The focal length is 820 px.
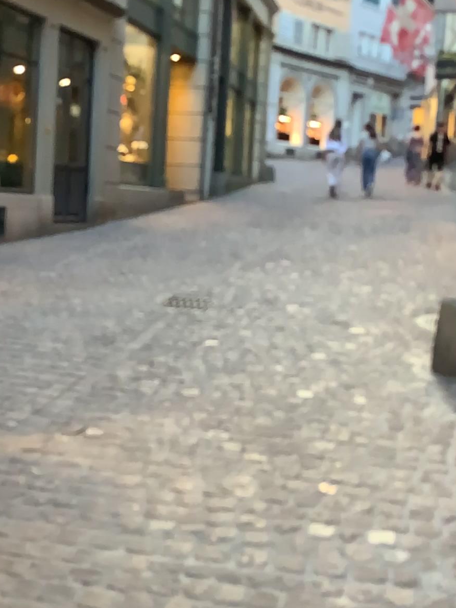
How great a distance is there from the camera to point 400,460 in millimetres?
3263

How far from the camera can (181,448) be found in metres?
3.36

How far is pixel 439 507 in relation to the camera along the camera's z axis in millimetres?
2878

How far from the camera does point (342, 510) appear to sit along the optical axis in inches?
111

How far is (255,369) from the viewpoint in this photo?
4.40 meters

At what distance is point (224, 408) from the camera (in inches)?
150

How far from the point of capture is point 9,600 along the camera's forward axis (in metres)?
2.27

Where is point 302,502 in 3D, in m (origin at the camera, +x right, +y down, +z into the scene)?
(0.26, 0.68, 2.89)

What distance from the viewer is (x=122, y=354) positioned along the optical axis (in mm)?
4641

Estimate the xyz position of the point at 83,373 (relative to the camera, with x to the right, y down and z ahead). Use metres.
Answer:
(-0.75, 0.36, 4.28)

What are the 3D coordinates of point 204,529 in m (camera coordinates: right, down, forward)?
(-0.08, 0.72, 2.69)

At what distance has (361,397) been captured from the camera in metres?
3.99
